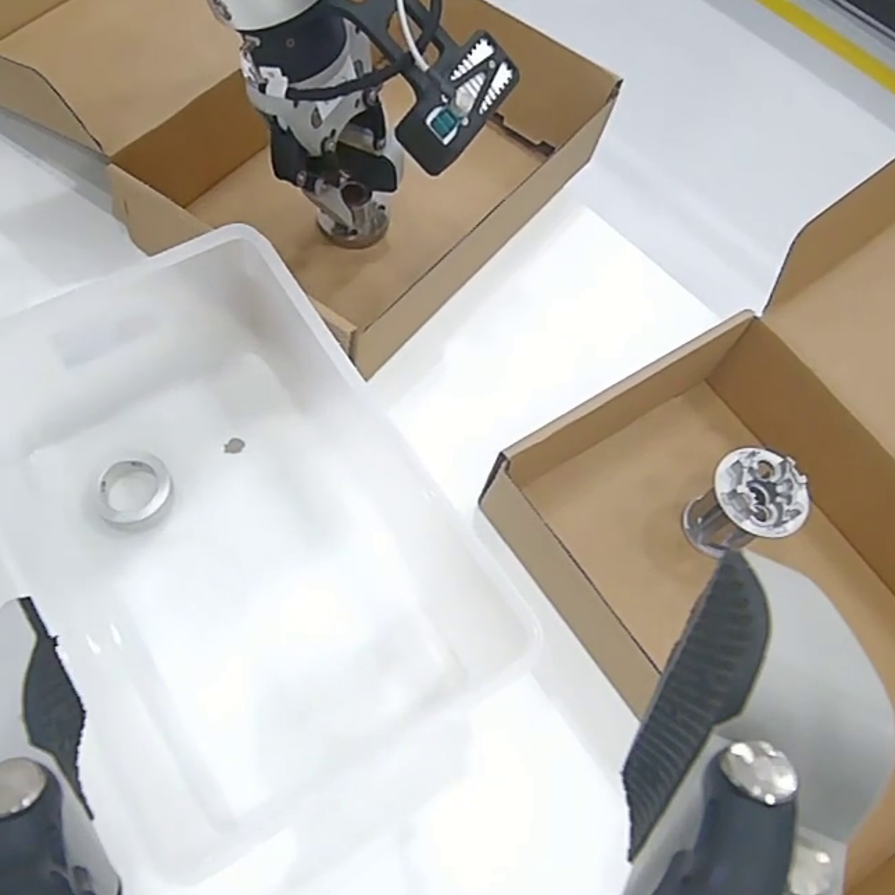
Does the slotted disc seen at (759,489) come in wider than 9 cm?

No.

Would the slotted disc seen at (759,489) have to shift to the right or to the left to be centred horizontally in the shot?

Left.

